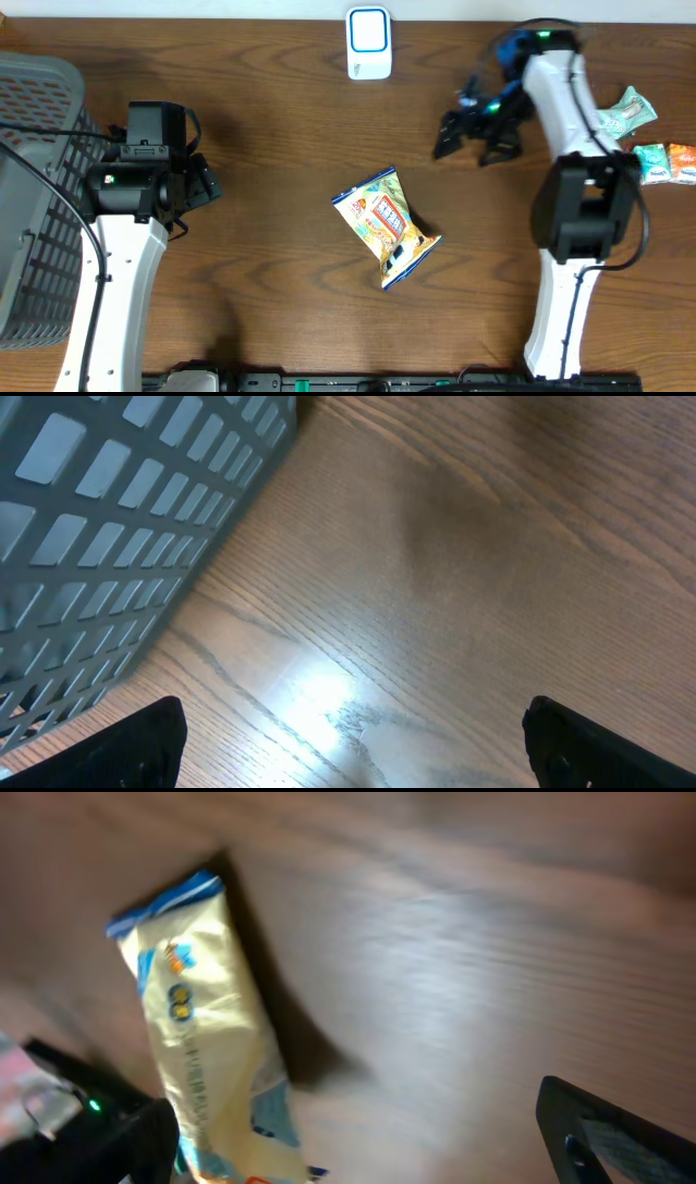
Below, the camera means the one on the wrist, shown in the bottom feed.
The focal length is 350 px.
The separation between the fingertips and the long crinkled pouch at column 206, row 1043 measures 118 mm.
